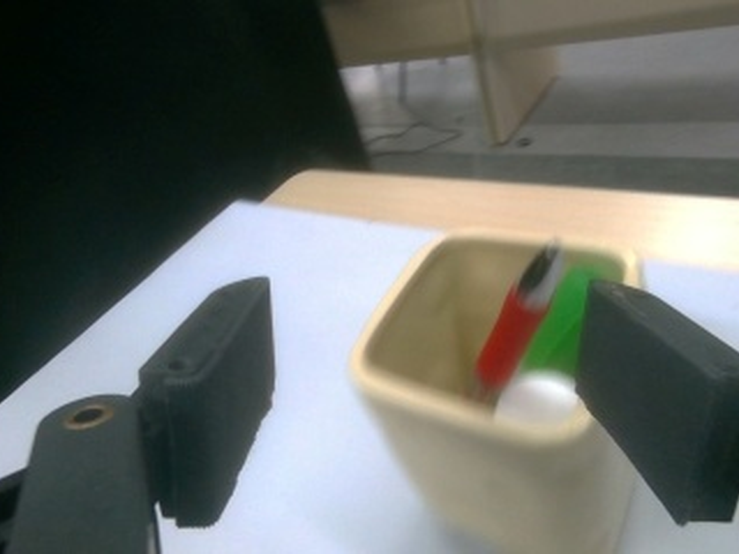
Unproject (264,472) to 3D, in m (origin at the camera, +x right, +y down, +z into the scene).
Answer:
(-0.060, 0.111, 0.285)

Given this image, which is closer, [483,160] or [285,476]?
[285,476]

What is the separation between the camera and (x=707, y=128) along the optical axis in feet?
4.868

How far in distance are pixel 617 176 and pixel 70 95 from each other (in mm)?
1407

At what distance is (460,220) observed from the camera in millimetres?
434

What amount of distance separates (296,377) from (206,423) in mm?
271

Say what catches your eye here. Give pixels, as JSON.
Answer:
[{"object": "red pen", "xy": [516, 322]}]

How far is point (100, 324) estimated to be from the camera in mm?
463

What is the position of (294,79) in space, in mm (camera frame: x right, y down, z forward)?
(-203, -536, 1366)

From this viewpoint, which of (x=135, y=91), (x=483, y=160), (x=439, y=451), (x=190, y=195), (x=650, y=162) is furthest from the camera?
(x=483, y=160)

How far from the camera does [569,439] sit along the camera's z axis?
0.420 feet

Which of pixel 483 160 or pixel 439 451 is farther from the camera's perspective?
pixel 483 160

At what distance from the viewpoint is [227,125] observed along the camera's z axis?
131.5 centimetres

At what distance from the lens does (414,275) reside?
194 millimetres

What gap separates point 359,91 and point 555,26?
137.9 cm

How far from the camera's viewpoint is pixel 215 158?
4.295 ft

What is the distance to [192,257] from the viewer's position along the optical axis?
50.0 centimetres

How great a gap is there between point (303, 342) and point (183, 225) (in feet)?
3.347
